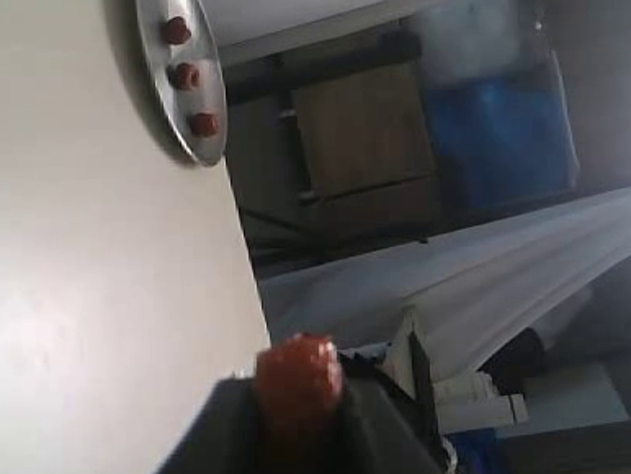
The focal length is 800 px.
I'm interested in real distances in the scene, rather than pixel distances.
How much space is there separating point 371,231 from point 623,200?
2.271 ft

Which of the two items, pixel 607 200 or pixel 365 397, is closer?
pixel 365 397

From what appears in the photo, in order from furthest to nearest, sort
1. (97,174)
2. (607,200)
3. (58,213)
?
(607,200), (97,174), (58,213)

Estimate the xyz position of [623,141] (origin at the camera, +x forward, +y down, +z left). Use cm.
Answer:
(338.5, -39.8, -127.6)

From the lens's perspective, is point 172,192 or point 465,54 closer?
point 172,192

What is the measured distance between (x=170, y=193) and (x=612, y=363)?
3.222 metres

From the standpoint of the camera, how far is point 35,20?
50.7cm

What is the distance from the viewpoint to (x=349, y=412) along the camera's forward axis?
10.4 centimetres

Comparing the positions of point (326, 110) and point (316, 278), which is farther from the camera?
point (326, 110)

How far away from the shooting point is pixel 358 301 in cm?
225.8

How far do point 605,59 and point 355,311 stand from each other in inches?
72.30

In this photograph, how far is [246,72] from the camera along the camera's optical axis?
2367 mm

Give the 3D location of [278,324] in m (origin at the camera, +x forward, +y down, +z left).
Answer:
(2.302, 0.250, 0.106)

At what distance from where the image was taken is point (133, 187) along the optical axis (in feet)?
1.946

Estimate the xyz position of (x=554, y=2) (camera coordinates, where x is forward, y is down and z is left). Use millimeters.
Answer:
(3416, -987, -1006)

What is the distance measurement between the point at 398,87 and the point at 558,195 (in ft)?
4.749

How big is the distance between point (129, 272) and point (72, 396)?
4.87 inches

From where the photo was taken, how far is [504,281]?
2.212m

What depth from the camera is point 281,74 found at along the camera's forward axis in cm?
235.8

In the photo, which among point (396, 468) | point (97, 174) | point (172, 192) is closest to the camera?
point (396, 468)

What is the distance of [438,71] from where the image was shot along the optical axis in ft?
11.522

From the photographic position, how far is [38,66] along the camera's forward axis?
1.638 ft

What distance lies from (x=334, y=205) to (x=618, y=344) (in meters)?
1.361
